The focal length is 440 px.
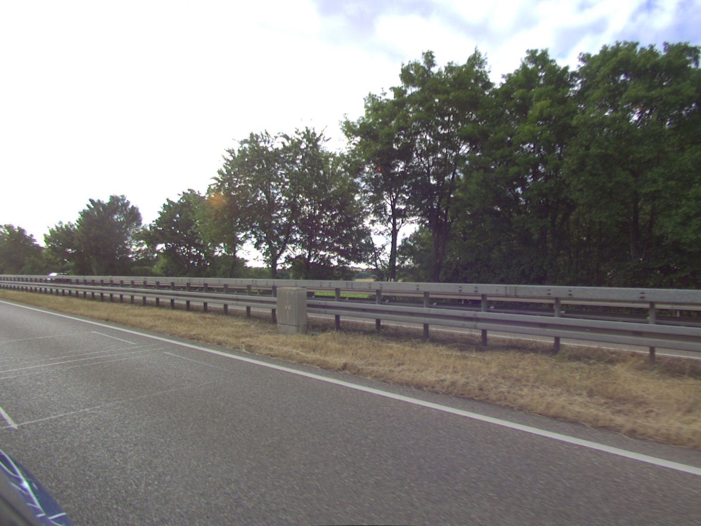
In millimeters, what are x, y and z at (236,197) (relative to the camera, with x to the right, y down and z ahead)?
(-7869, -4431, 30695)

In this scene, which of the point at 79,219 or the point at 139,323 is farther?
the point at 79,219

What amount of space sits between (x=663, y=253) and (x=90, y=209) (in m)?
60.0

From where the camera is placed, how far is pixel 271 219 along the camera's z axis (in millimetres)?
30231

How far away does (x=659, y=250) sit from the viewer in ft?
53.9

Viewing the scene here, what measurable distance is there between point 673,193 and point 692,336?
10.8m

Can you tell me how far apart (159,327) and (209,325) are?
1.39 m

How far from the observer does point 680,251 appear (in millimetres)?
16288

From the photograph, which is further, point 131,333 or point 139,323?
point 139,323

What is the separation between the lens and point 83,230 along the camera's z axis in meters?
56.4

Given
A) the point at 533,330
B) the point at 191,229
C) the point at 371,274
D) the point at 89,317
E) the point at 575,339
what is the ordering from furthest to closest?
the point at 191,229
the point at 371,274
the point at 89,317
the point at 533,330
the point at 575,339

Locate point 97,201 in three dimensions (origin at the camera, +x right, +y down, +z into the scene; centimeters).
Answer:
(-3206, -758, 5684)

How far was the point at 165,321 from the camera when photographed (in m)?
12.5

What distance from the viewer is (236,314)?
15.3 meters

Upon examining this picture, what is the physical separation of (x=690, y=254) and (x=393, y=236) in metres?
14.7

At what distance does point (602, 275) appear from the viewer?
63.6ft

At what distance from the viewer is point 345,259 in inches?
1356

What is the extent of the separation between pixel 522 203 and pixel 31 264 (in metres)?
90.4

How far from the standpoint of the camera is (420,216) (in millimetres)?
23788

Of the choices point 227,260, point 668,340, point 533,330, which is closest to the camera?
point 668,340

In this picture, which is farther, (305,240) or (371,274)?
(305,240)

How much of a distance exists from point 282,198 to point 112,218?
114 ft

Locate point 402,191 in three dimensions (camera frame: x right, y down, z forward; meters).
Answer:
(2.69, -3.56, 22.39)
